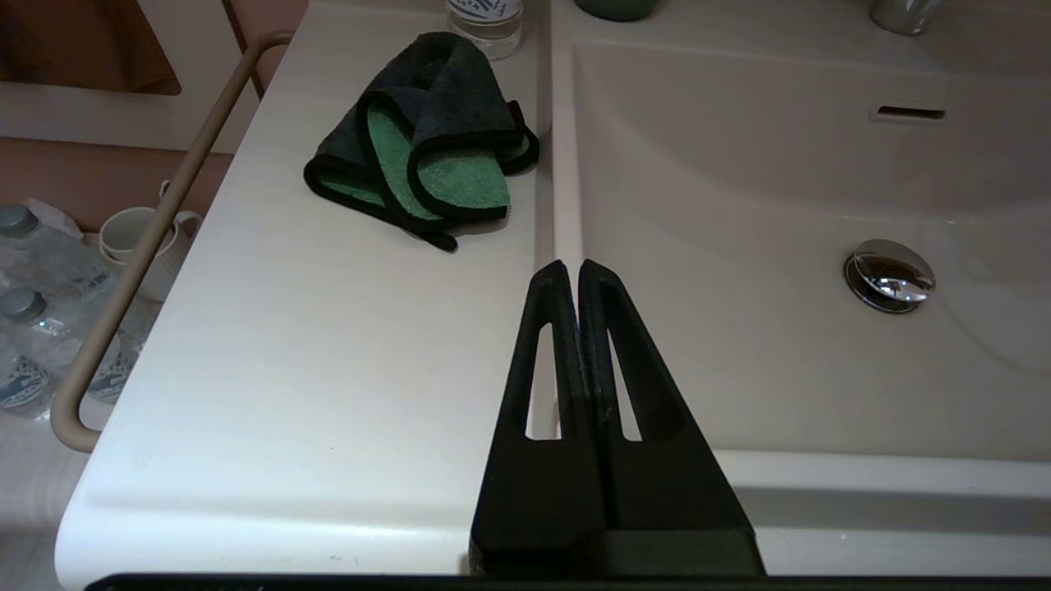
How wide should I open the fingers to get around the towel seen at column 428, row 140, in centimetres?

13.0 cm

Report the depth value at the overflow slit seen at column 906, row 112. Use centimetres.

44.3 cm

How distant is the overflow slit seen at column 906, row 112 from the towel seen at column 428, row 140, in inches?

15.9 in

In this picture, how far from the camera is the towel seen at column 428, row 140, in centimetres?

34.0 cm

